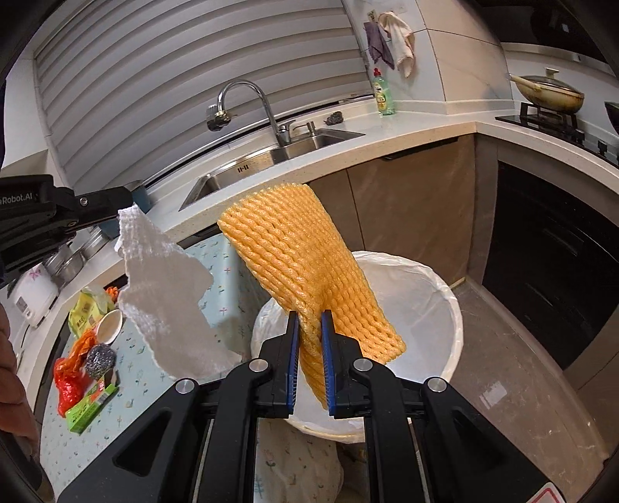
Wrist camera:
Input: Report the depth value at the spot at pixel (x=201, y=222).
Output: 51.2 centimeters
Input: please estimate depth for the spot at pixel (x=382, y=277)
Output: 34.4 centimeters
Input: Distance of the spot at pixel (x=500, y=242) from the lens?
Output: 70.4 centimeters
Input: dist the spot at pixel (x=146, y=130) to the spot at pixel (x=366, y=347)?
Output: 120.6 centimeters
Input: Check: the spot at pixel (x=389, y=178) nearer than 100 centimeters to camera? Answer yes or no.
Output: Yes
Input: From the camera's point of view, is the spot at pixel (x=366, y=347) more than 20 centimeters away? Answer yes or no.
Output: No
